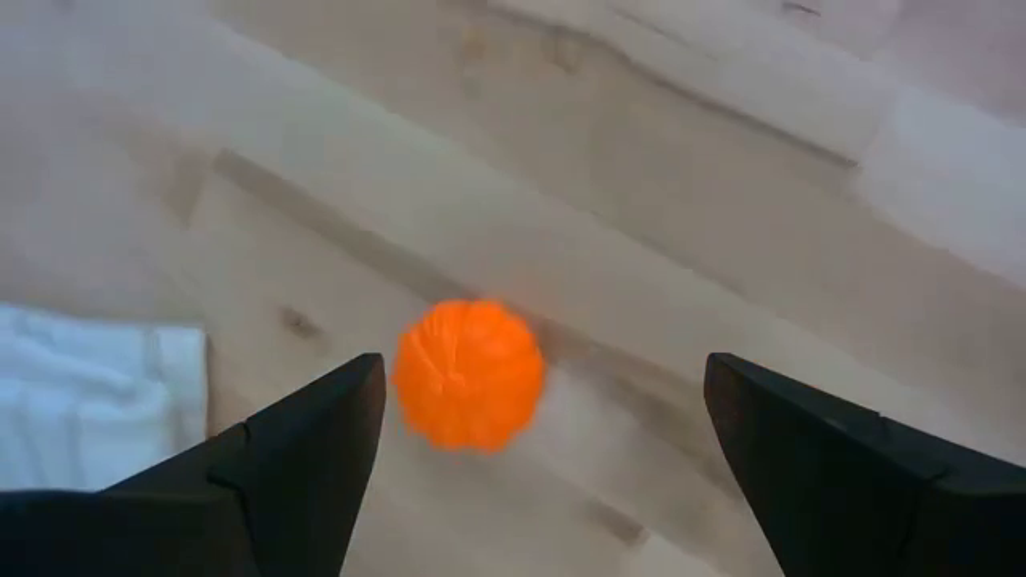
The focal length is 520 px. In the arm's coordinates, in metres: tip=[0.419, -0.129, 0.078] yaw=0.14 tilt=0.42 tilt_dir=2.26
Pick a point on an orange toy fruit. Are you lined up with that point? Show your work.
Orange toy fruit: at (468, 375)
Going straight down, the gripper lands at: (592, 336)
Gap right in the image ≈ -0.035 m
Gap up in the image ≈ -0.009 m
Image right, in the arm's axes = (cos(yaw), sin(yaw)) = (cos(0.14), sin(0.14)) = (0.990, 0.140)
Image up, in the arm's axes = (-sin(yaw), cos(yaw)) = (-0.140, 0.990)
Move = gap right × image right + gap up × image up = -0.035 × (0.990, 0.140) + (-0.009) × (-0.140, 0.990) = (-0.033, -0.014) m
Target = tip + move = (0.419, -0.129) + (-0.033, -0.014) = (0.386, -0.143) m
Distance to move = √((-0.033)² + (-0.014)²) = 0.036 m
Lined up (within 0.02 m)? 0.036 ≥ 0.02, so no
